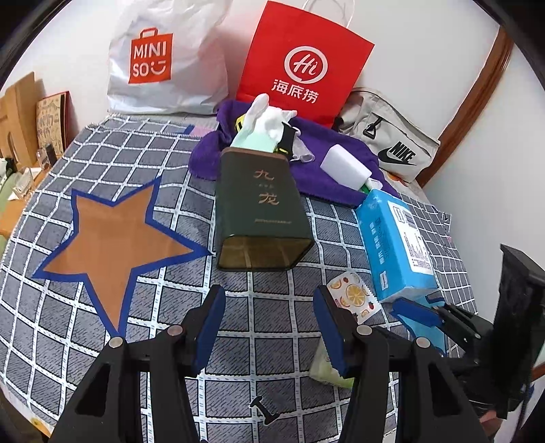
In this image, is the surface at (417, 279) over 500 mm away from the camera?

No

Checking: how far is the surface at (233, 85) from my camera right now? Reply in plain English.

The estimated depth of the surface at (233, 85) from the camera is 368 mm.

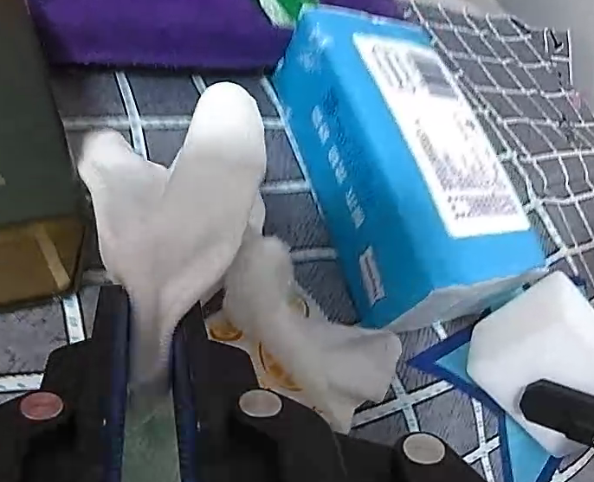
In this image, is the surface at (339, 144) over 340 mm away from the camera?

No

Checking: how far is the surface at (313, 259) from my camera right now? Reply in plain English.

The estimated depth of the surface at (313, 259) from the camera is 245 mm.

